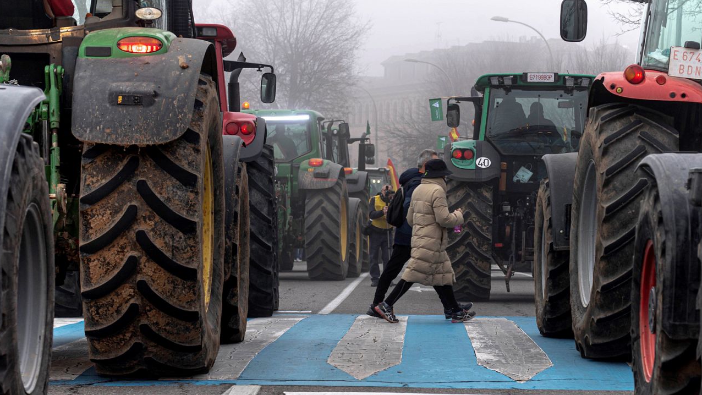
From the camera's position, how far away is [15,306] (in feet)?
12.4

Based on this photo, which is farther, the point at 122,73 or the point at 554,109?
the point at 554,109

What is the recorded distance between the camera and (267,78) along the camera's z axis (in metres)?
13.2

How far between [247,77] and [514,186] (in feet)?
162

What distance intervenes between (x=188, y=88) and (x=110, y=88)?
385 mm

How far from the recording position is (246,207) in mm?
8899

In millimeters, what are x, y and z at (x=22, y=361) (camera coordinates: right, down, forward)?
(-1174, 585, 4178)

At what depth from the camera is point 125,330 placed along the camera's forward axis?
6017 millimetres

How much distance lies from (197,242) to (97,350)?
0.80 metres

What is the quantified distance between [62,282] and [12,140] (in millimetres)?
2924

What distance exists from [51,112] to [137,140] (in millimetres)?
614

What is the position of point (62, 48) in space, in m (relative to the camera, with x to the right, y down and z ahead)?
(-1.56, -0.81, 6.34)

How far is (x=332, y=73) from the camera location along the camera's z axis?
62394mm

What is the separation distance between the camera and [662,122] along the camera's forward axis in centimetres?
758

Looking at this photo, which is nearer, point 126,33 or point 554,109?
point 126,33

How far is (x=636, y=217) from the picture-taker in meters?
6.98

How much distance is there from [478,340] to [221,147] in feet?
9.53

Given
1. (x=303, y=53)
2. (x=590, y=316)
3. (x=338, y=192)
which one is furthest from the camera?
(x=303, y=53)

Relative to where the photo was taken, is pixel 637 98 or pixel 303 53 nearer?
pixel 637 98

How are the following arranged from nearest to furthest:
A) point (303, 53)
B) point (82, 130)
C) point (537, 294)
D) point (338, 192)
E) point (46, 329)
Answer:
1. point (46, 329)
2. point (82, 130)
3. point (537, 294)
4. point (338, 192)
5. point (303, 53)

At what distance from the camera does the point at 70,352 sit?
7902mm

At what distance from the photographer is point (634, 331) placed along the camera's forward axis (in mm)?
5266

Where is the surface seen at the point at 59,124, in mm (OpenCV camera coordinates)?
(-1546, -390, 6209)
